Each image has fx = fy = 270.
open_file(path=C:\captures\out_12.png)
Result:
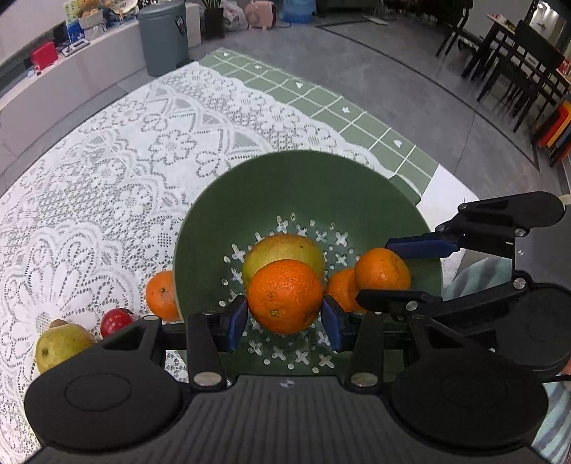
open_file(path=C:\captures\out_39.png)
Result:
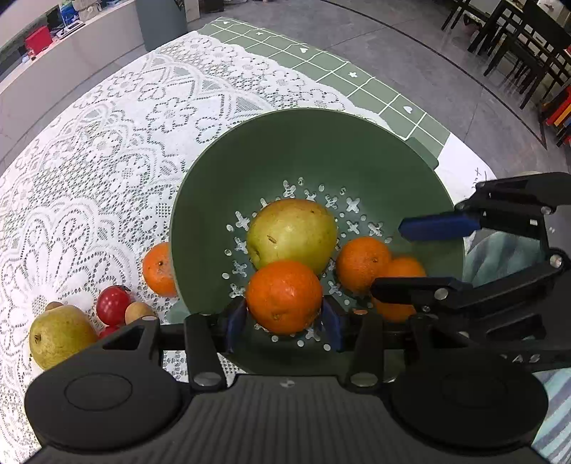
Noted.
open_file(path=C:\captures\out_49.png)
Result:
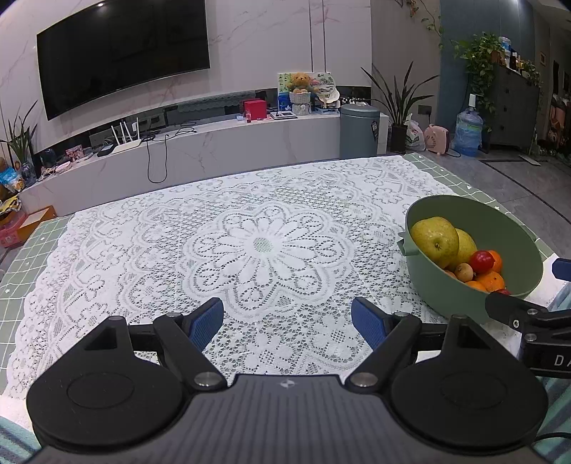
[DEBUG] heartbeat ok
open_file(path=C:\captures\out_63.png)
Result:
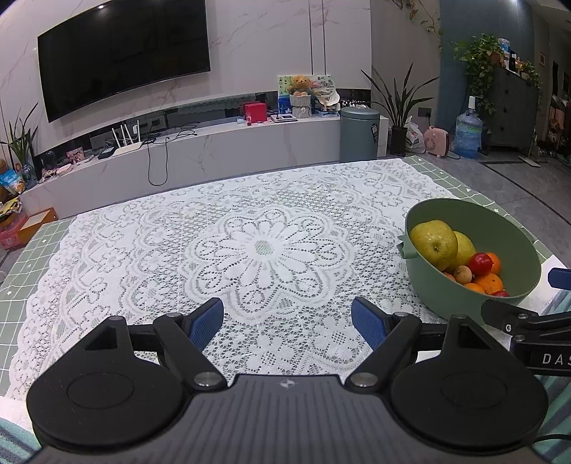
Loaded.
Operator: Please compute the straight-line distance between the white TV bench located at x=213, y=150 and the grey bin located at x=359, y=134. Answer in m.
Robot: 0.877m
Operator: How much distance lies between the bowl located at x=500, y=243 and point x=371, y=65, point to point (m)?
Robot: 1.935m
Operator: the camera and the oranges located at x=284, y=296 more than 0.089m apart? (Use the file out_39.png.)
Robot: yes
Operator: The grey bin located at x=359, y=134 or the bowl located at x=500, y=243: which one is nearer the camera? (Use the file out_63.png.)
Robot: the bowl
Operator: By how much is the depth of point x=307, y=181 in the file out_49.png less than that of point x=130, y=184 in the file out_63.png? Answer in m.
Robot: 0.899m
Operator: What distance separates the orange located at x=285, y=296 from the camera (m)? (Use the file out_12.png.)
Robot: 0.139m
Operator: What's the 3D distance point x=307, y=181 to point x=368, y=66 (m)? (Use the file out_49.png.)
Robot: 1.717m
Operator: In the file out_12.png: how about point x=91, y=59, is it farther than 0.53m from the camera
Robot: yes
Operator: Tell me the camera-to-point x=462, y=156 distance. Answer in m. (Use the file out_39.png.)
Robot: 0.308m
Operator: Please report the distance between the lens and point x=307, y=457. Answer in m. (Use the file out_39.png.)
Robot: 0.037m
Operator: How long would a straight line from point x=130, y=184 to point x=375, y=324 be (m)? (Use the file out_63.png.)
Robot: 1.736m
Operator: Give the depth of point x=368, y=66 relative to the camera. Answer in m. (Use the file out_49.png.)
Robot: 1.654m
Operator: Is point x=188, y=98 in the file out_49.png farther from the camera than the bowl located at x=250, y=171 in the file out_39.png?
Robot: yes
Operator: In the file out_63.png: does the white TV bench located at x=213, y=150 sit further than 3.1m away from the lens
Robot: no
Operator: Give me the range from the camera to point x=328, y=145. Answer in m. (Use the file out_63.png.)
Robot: 1.673m
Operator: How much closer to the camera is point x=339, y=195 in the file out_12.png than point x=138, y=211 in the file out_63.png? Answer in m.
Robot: 0.276m
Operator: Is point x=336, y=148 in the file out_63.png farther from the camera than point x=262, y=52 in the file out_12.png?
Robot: yes
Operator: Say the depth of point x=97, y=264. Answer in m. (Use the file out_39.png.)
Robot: 0.209m
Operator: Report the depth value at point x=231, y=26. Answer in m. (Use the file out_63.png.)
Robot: 1.281m
